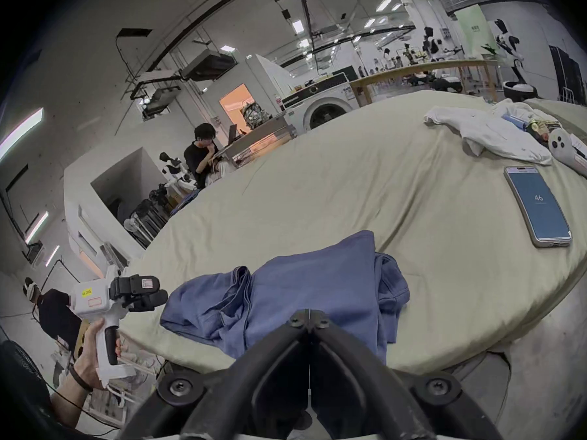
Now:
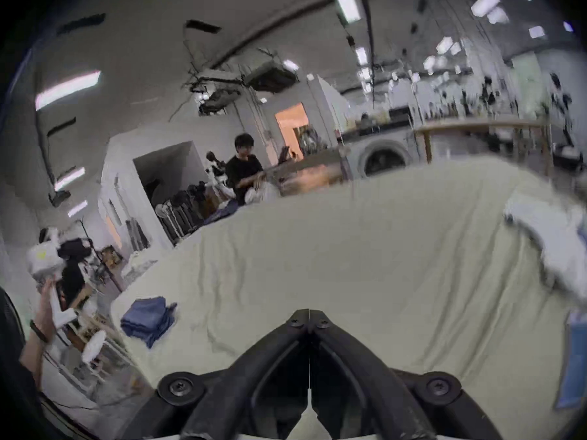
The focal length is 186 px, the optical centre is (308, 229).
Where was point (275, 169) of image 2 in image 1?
[227, 148]
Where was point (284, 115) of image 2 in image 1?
[228, 98]
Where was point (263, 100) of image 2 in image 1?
[205, 89]
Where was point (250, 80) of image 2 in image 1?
[188, 72]
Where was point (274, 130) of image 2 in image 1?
[220, 115]
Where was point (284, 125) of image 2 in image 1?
[231, 108]
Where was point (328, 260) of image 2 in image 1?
[276, 192]
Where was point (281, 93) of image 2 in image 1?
[221, 79]
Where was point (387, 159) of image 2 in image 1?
[331, 114]
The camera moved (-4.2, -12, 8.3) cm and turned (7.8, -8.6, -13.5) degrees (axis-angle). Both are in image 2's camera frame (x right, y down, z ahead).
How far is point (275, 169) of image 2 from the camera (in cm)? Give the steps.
Same point in image 1: (227, 148)
Lens distortion: too large to triangulate
Depth ≈ 183.7 cm
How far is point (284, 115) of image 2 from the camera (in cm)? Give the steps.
Same point in image 1: (228, 98)
Lens distortion: too large to triangulate
Depth ≈ 603.2 cm
